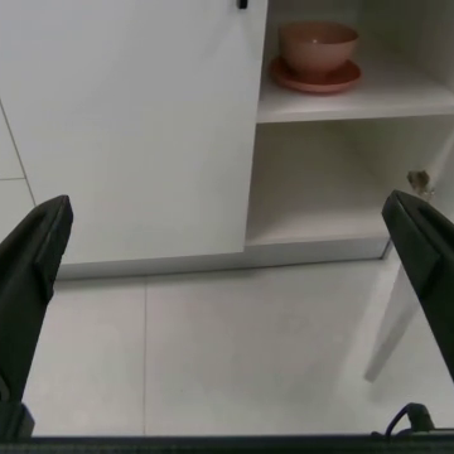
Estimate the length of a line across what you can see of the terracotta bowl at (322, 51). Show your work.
Actual size ≈ 12.8 cm
Opposite edges: (280, 51), (353, 51)
Apparent size = 353 − 280 = 73 px
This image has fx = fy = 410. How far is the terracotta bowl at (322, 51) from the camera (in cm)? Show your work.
Distance from the camera = focal length × actual size / apparent size = 410 × 12.8 / 73 = 71.9 cm
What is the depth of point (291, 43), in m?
0.725
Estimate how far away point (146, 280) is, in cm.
90.9
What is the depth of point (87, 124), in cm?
62.7
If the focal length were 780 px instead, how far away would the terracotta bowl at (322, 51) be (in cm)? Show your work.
Distance from the camera = focal length × actual size / apparent size = 780 × 12.8 / 73 = 136.8 cm
